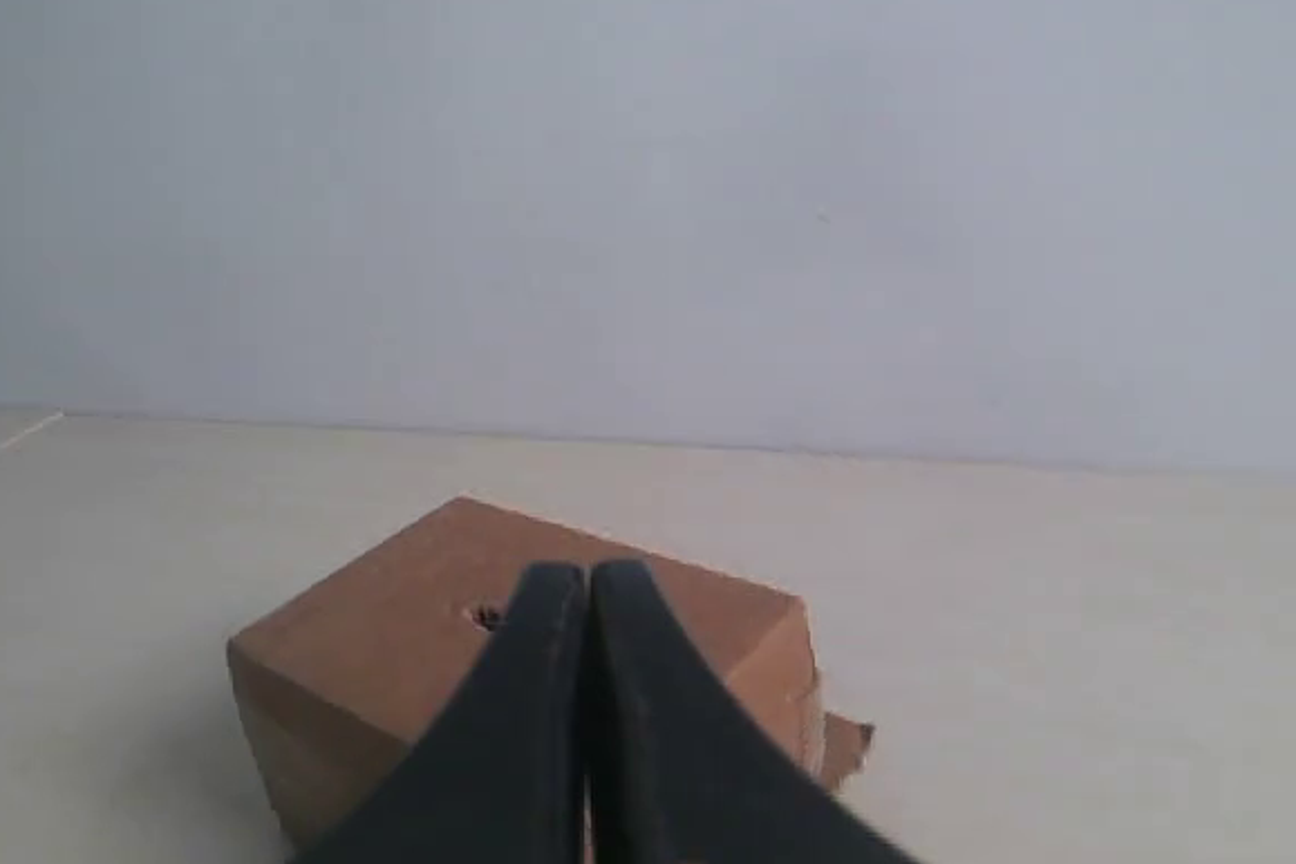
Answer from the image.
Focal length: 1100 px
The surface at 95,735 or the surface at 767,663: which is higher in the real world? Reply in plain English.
The one that's higher is the surface at 767,663.
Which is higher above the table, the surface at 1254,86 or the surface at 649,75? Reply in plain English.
Of the surface at 1254,86 and the surface at 649,75, the surface at 649,75 is higher.
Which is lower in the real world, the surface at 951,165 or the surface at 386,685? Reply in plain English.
The one that's lower is the surface at 386,685.
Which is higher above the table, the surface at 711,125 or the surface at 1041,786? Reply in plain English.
Of the surface at 711,125 and the surface at 1041,786, the surface at 711,125 is higher.
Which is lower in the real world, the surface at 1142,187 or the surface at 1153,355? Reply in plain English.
The one that's lower is the surface at 1153,355.
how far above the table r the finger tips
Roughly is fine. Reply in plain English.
To bring its tips level with the table, the hand must descend 11 inches.
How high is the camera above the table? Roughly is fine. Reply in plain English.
The lens's height over the table is 14 inches.
